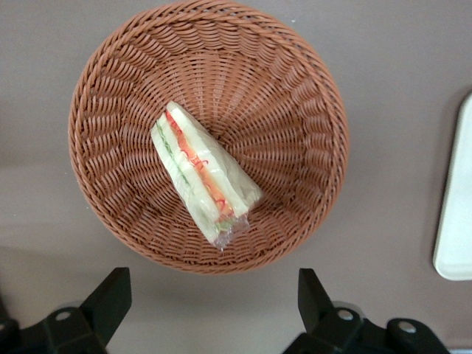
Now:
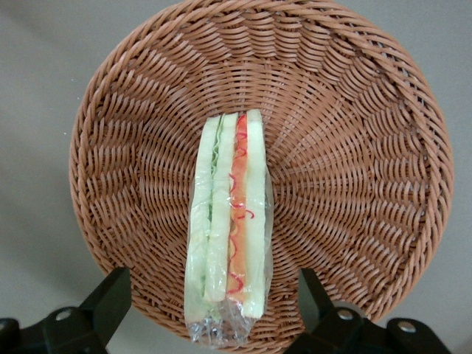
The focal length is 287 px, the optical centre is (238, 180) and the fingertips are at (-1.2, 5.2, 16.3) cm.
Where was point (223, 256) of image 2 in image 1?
[207, 196]
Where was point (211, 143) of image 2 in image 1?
[161, 142]
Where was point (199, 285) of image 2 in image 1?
[204, 219]
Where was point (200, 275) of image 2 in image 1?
[201, 214]
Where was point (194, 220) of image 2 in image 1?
[178, 189]
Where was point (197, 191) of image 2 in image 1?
[170, 173]
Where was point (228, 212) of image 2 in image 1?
[193, 170]
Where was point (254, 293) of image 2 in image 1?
[232, 199]
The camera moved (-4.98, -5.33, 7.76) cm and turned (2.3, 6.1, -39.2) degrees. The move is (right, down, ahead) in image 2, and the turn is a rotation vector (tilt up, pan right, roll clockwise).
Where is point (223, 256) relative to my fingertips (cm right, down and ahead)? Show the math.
In image 1: (207, 196)
Lens distortion: small
Corrected for the turn = (207, 196) rotated by (-2.3, -6.1, 39.2) degrees = (171, 173)
Disparity in y = 173 − 256 = -83 px
Pixels from centre = 173 − 180 = -7 px
Depth = (focal length × move down − pixels from centre × move ahead) / disparity = (287 × (-5.33) − (-7) × 7.76) / (-83) = (-1529.71 − (-54.32)) / (-83) = -1475.39 / (-83) = 17.8 cm
Right of the camera = (x − centre x) × depth / focal length = (223 − 238) × 17.8 / 287 = -0.9 cm
Down from the camera = (y − centre y) × depth / focal length = (256 − 180) × 17.8 / 287 = 4.7 cm
From the fingertips = (right, down, depth) − fingertips = (-0.9, 4.7, 17.8) − (-1.2, 5.2, 16.3) = (0.3, -0.5, 1.5) cm
Between the fingers? no
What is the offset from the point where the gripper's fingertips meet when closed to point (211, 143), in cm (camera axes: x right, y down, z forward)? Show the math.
In image 1: (161, 142)
Lens distortion: small
Corrected for the turn = (161, 142) rotated by (-2.3, -6.1, 39.2) degrees = (169, 101)
Disparity in x = 169 − 211 = -42 px
Pixels from centre = 169 − 238 = -69 px
Depth = (focal length × move right − pixels from centre × move ahead) / disparity = (287 × (-4.98) − (-69) × 7.76) / (-42) = (-1429.26 − (-535.44)) / (-42) = -893.82 / (-42) = 21.3 cm
Right of the camera = (x − centre x) × depth / focal length = (211 − 238) × 21.3 / 287 = -2.0 cm
Down from the camera = (y − centre y) × depth / focal length = (143 − 180) × 21.3 / 287 = -2.7 cm
From the fingertips = (right, down, depth) − fingertips = (-2.0, -2.7, 21.3) − (-1.2, 5.2, 16.3) = (-0.8, -7.9, 5.0) cm
Between the fingers? no
